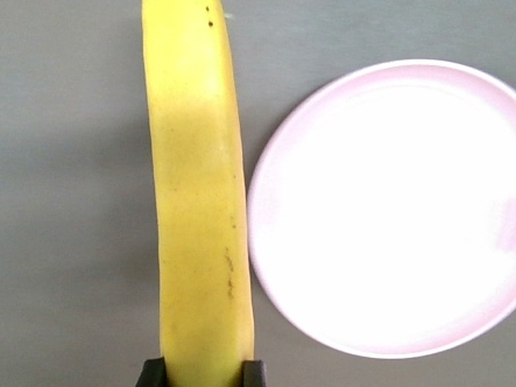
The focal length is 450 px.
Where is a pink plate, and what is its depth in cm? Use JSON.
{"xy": [407, 212], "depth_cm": 29.9}
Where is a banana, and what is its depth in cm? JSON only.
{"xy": [206, 330], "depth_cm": 13.9}
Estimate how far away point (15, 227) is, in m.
0.323
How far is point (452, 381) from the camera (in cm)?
33.8
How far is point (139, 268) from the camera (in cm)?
32.7
